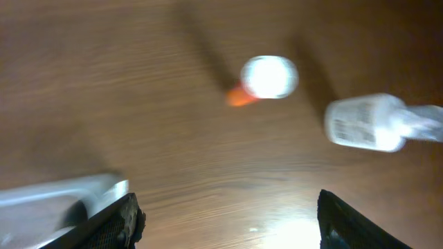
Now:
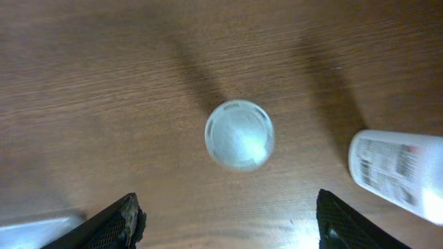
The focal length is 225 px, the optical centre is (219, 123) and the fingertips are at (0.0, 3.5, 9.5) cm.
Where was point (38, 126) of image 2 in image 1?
[79, 97]
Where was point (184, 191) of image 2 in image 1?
[201, 151]
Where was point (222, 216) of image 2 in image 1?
[231, 170]
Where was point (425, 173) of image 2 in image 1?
[377, 115]
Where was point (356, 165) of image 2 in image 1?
[331, 126]
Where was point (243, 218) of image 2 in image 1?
[249, 172]
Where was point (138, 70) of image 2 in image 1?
[166, 52]
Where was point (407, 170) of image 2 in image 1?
[366, 117]
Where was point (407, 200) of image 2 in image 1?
[367, 138]
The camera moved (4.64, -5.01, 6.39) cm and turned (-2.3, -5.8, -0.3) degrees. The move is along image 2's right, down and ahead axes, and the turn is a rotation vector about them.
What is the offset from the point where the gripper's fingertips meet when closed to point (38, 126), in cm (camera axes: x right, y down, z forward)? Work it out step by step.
Match in image 1: (79, 97)
Lens distortion: small
Corrected for the turn = (79, 97) rotated by (2.3, 5.8, 0.3) degrees = (108, 89)
Shift in x = 108 - 38 = 70 px
Pixels from centre = 108 - 219 = -111 px
Depth = (focal length * move right - pixels from centre * move ahead) / shift = (225 * 4.64 - (-111) * 6.39) / 70 = (1044 - (-709.29)) / 70 = 1753.29 / 70 = 25.0 cm
Right of the camera ~ -20.4 cm
Down from the camera ~ 0.3 cm
Offset = (right, down, depth) - fingertips = (-20.4, 0.3, 25.0) - (0.0, 3.5, 9.5) = (-20.4, -3.2, 15.5) cm
If I closed now, would that point be between the fingertips? no
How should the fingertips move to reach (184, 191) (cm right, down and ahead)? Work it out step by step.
Match in image 1: (201, 151)
Lens distortion: small
Corrected for the turn = (201, 151) rotated by (2.3, 5.8, 0.3) degrees = (224, 142)
Shift in y = 142 - 191 = -49 px
Pixels from centre = 142 - 123 = 19 px
Depth = (focal length * move down - pixels from centre * move ahead) / shift = (225 * (-5.01) - 19 * 6.39) / (-49) = (-1127.25 - 121.41) / (-49) = -1248.66 / (-49) = 25.5 cm
Right of the camera = (x - centre x) * depth / focal length = (184 - 219) * 25.5 / 225 = -4.0 cm
Down from the camera = (y - centre y) * depth / focal length = (191 - 123) * 25.5 / 225 = 7.7 cm
Offset = (right, down, depth) - fingertips = (-4.0, 7.7, 25.5) - (0.0, 3.5, 9.5) = (-4.0, 4.2, 16.0) cm
If I closed now, would that point be between the fingertips? no
